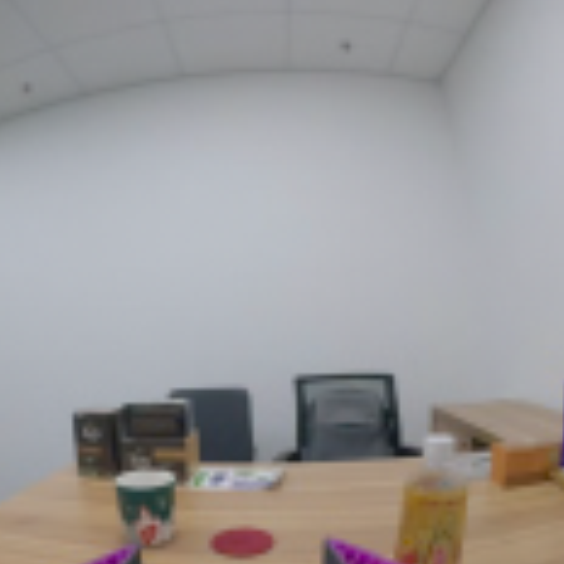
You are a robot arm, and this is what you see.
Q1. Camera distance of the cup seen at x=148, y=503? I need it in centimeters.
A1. ~48.0 centimeters.

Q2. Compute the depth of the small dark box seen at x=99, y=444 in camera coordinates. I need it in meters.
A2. ~0.795 meters.

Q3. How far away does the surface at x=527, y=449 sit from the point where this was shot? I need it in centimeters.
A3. ~65.6 centimeters.

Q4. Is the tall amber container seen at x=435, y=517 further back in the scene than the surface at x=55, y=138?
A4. No.

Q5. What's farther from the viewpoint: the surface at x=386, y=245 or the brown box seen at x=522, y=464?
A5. The surface at x=386, y=245.

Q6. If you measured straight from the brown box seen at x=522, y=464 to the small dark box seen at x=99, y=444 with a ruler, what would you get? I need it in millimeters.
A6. ~868 millimeters.

